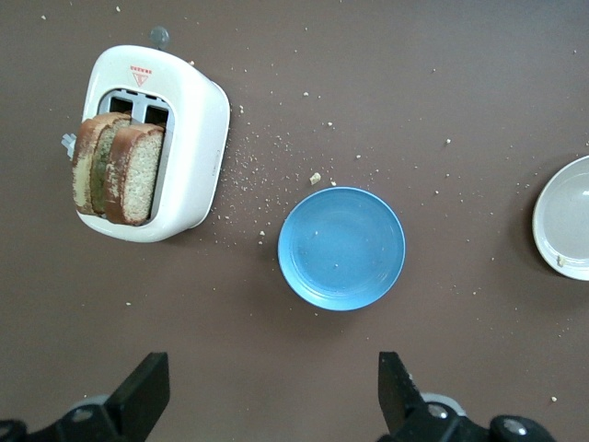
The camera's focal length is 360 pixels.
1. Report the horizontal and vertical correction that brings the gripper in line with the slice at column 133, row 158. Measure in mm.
Move 149 mm left and 110 mm up.
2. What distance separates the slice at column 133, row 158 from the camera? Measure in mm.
345 mm, roughly.
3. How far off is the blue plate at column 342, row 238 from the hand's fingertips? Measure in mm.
About 414 mm straight-line.
